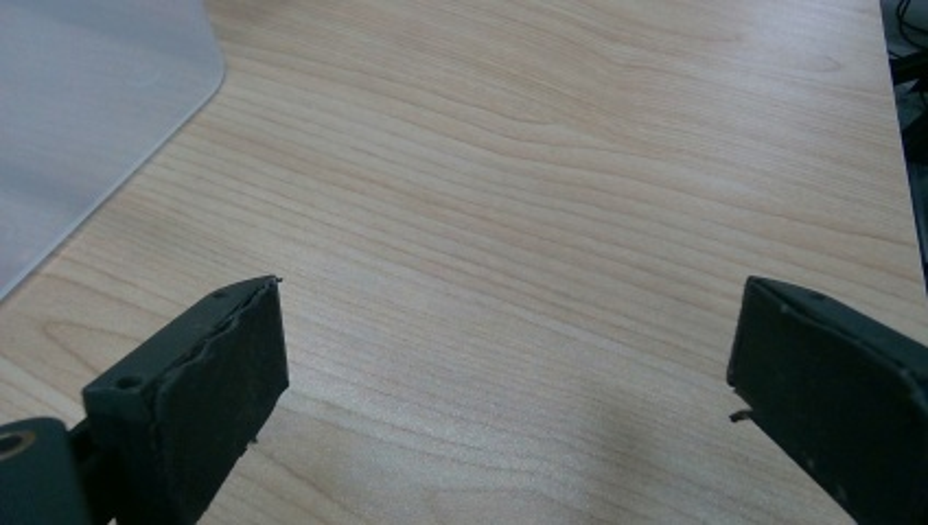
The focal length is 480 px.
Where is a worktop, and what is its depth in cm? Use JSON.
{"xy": [570, 165], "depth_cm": 16.7}
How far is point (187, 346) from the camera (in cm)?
6.4
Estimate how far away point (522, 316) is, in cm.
13.6
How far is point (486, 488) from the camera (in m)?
0.112
